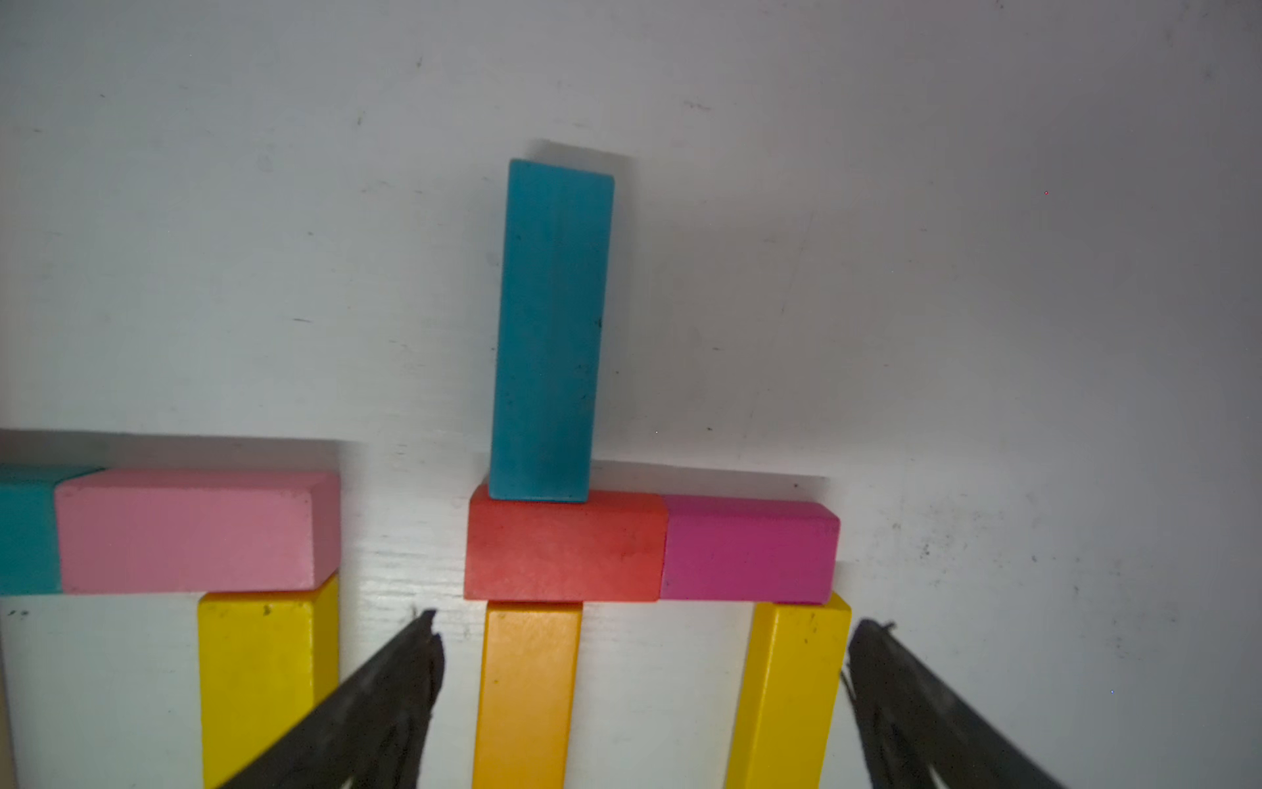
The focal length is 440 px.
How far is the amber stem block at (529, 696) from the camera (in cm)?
13.6
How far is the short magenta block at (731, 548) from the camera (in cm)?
15.2
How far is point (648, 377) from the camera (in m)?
0.146
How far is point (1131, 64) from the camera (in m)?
0.161
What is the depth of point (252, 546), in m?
0.120
